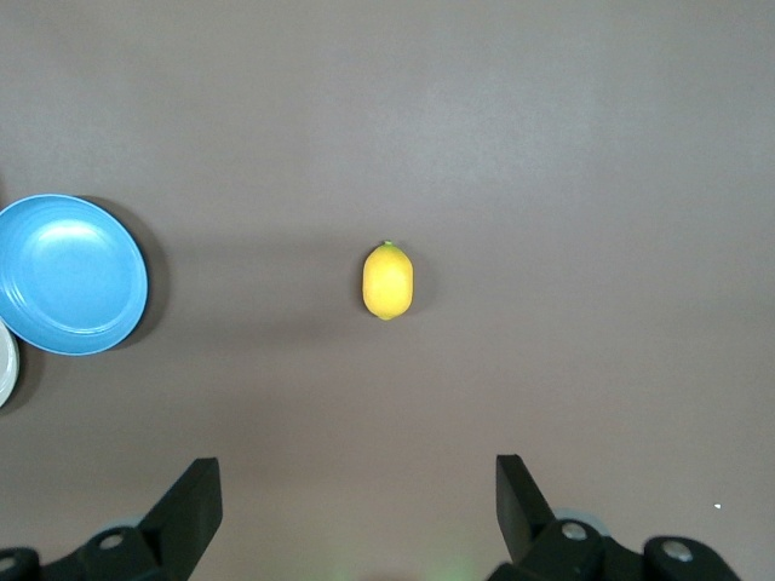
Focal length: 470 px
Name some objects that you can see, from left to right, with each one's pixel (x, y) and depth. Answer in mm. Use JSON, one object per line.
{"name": "white plate", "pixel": [9, 350], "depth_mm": 585}
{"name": "blue plate", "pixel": [74, 280], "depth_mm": 575}
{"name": "yellow lemon", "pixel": [388, 271], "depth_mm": 528}

